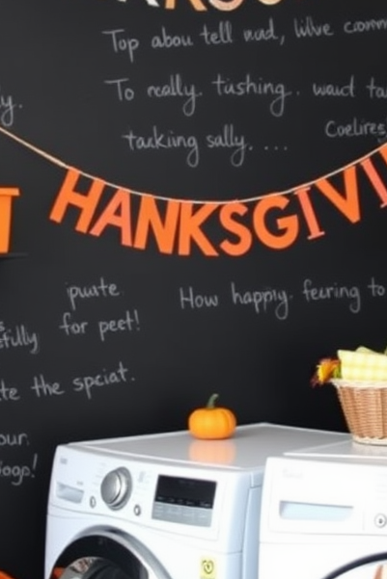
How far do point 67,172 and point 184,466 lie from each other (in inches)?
36.6

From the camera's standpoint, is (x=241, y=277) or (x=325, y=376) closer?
(x=325, y=376)

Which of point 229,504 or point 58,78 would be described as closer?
point 229,504

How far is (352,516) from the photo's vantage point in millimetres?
2310

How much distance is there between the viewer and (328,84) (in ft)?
11.0

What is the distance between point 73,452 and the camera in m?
2.86

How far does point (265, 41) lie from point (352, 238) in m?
0.55

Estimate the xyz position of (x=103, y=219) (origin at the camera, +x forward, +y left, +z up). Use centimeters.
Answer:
(319, 22, 17)

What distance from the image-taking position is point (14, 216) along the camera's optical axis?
124 inches

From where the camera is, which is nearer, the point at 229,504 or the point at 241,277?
the point at 229,504

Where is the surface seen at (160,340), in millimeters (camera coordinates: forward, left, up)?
(3236, 83, -131)

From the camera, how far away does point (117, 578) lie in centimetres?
275

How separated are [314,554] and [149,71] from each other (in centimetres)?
142

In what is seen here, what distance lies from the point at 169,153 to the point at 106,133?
17 centimetres

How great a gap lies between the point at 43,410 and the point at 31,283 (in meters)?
0.32

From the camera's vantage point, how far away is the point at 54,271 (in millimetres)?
3172

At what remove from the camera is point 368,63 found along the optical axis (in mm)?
3389

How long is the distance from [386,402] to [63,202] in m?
1.01

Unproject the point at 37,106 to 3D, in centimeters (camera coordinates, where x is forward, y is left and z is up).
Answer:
(317, 38, 45)

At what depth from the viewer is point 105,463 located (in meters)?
2.74

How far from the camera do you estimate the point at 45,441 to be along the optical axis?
10.4ft
